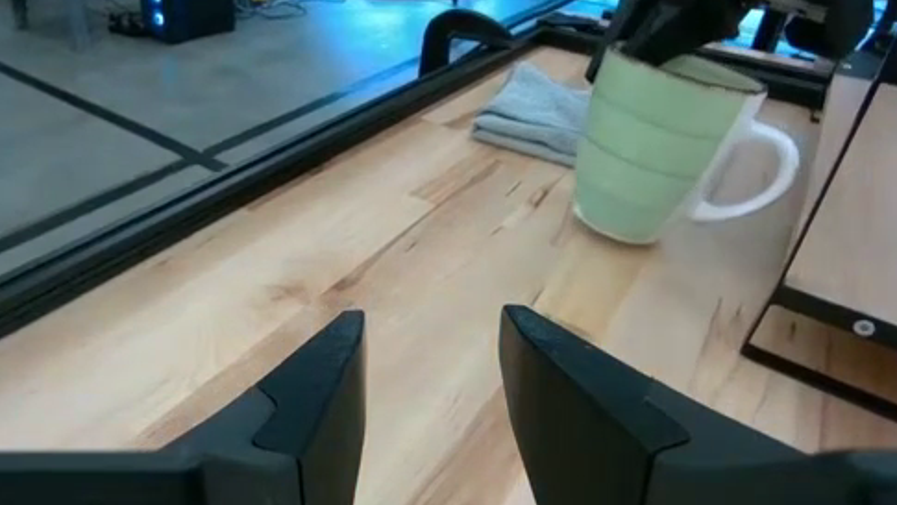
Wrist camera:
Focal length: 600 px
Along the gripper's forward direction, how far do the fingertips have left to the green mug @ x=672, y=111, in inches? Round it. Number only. 8
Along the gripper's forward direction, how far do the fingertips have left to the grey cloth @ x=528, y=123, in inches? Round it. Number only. 15
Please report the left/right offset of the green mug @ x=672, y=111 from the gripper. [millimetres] right by 142
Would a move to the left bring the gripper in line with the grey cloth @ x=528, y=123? No.
